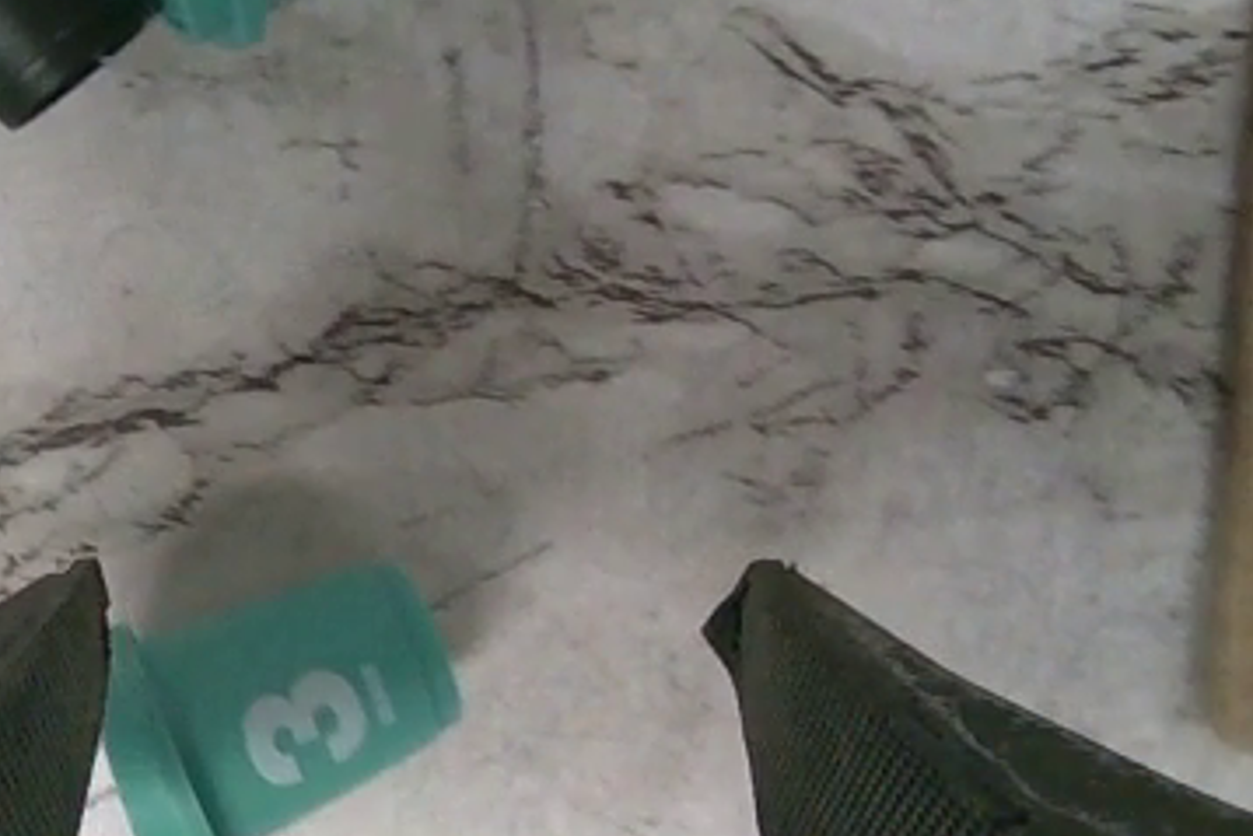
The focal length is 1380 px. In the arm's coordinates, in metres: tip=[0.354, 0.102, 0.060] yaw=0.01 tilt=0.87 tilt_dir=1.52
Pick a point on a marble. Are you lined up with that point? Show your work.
Marble: at (733, 187)
Spot straight below the gripper: (384, 579)
Gap right in the image ≈ 0.051 m
Gap up in the image ≈ 0.054 m
Image right, in the arm's axes = (cos(yaw), sin(yaw)) = (cos(0.01), sin(0.01)) = (1.000, 0.010)
Image up, in the arm's axes = (-sin(yaw), cos(yaw)) = (-0.010, 1.000)
Move = gap right × image right + gap up × image up = 0.051 × (1.000, 0.010) + 0.054 × (-0.010, 1.000) = (0.050, 0.055) m
Target = tip + move = (0.354, 0.102) + (0.050, 0.055) = (0.404, 0.157) m
Length of the move = √(0.050² + 0.055²) = 0.074 m
Lined up (within 0.02 m)? 0.074 ≥ 0.02, so no
